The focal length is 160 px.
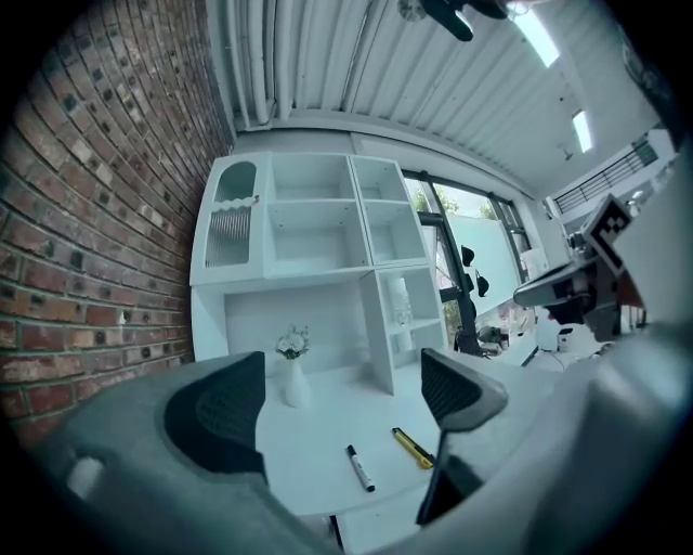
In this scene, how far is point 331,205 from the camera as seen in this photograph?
0.692 meters

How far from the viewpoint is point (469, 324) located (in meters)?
1.370

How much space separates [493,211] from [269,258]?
3377 millimetres

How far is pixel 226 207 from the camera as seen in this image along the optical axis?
1.793 feet

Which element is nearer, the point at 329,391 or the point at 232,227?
the point at 232,227

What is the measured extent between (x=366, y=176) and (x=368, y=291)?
700mm

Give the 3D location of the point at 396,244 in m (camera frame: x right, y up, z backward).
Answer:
(0.301, 0.169, -0.924)

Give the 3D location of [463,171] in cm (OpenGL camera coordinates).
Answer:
(163.9, 140.4, -174.8)

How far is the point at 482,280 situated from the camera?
159.3 cm

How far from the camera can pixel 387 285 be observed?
964 mm

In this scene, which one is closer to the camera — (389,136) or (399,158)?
(389,136)

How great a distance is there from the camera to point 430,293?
68.7 centimetres

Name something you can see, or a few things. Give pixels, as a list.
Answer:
- knife (412,447)
- marker (361,468)

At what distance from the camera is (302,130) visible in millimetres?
1203

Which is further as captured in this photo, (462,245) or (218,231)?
(462,245)

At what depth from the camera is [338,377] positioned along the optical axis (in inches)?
27.65

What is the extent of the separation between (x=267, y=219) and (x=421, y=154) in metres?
1.841

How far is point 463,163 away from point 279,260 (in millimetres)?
2563
